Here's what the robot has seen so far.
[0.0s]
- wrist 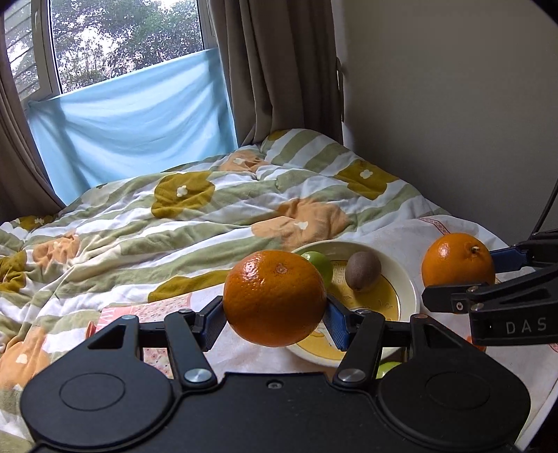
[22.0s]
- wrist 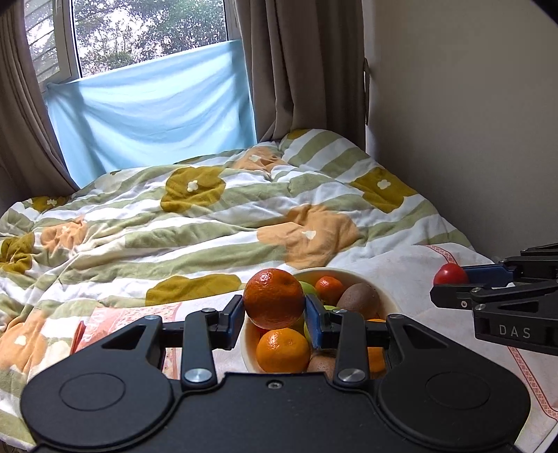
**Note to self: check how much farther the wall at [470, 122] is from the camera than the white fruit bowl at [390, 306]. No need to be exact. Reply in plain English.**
It's 35 cm deeper.

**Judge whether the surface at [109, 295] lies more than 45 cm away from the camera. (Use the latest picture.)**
Yes

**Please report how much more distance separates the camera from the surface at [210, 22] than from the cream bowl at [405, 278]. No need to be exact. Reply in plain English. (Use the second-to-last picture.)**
65 cm more distance.

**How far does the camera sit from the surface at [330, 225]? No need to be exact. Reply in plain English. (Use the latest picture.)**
Roughly 73 cm from the viewpoint.

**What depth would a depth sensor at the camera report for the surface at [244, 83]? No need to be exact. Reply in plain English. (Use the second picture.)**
It's roughly 122 cm from the lens.

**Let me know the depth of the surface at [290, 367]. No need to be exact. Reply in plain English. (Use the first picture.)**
27 cm or so.

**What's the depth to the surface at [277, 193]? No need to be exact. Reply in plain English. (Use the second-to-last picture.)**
I'd say 86 cm.

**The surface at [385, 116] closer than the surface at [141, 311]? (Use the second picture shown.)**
No

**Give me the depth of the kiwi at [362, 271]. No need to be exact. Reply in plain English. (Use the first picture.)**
Roughly 32 cm.

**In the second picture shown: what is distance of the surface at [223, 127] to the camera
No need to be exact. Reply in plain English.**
Its depth is about 134 cm.

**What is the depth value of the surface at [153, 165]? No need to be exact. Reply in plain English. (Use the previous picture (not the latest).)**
Estimated at 132 cm.

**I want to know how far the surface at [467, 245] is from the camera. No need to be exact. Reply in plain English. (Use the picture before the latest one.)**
14 cm.

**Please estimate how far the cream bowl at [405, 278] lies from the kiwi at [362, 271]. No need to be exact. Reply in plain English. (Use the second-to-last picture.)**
It's about 6 cm.

